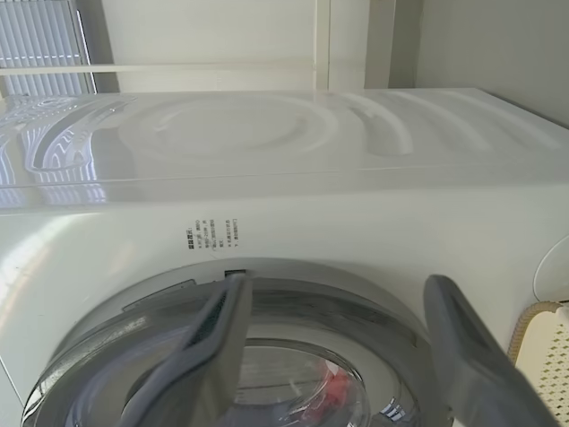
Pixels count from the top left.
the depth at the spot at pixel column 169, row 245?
Roughly 15.0 inches.

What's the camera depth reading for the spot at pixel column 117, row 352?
Roughly 15.4 inches.

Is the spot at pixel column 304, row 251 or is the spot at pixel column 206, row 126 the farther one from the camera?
The spot at pixel column 206, row 126.

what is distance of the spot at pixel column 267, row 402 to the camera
Roughly 22.3 inches.

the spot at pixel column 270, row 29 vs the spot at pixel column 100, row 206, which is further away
The spot at pixel column 270, row 29.

